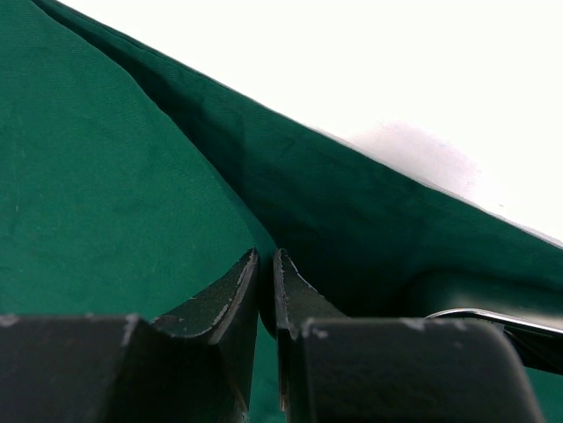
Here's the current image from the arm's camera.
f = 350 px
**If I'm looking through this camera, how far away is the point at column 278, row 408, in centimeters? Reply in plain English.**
The distance between the lens and the point at column 278, row 408 is 25.0 centimeters.

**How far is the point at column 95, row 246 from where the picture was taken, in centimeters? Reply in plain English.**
The distance between the lens and the point at column 95, row 246 is 23.7 centimeters.

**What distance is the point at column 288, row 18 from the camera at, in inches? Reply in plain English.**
Looking through the camera, the point at column 288, row 18 is about 6.3 inches away.

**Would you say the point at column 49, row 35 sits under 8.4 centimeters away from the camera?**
No.

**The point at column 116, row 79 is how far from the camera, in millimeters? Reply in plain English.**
Seen from the camera, the point at column 116, row 79 lies at a depth of 190 millimeters.

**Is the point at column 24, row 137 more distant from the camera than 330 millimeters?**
No.

